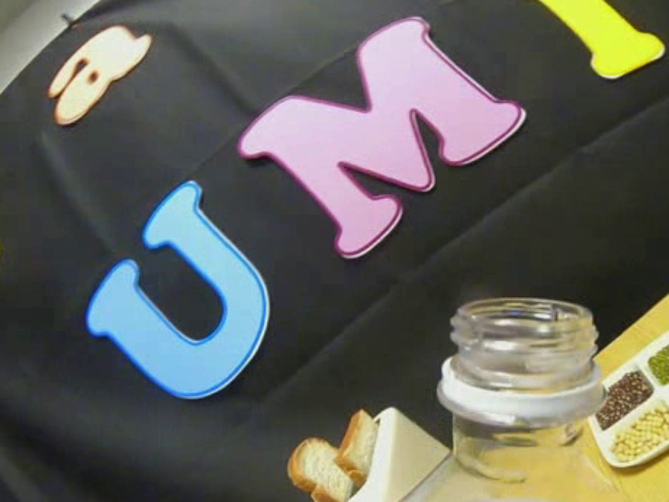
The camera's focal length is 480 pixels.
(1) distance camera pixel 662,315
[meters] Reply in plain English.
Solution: It's about 0.520 m away.
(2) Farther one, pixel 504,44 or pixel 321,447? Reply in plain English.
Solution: It's pixel 504,44.
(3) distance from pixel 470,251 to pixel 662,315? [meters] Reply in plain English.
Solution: Around 0.291 m, point to point.
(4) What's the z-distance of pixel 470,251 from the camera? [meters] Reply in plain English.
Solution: Roughly 0.659 m.
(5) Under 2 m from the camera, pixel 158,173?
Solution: yes
